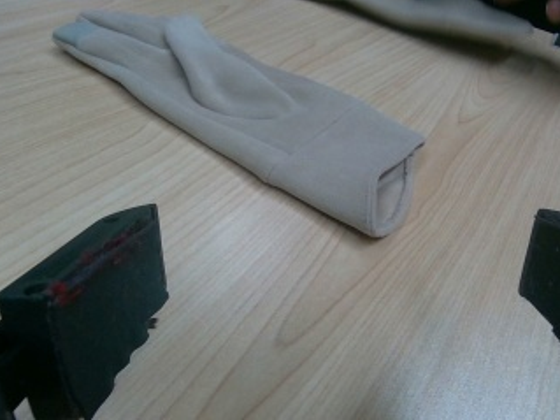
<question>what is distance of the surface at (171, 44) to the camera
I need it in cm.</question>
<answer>About 23.8 cm</answer>
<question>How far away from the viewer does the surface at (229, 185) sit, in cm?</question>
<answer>About 18.2 cm</answer>
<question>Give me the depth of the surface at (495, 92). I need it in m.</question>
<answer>About 0.270 m</answer>
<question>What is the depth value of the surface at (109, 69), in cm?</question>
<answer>About 23.4 cm</answer>
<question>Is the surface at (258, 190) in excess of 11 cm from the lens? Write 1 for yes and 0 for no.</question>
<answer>1</answer>
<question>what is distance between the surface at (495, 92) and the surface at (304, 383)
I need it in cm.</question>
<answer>About 25.6 cm</answer>
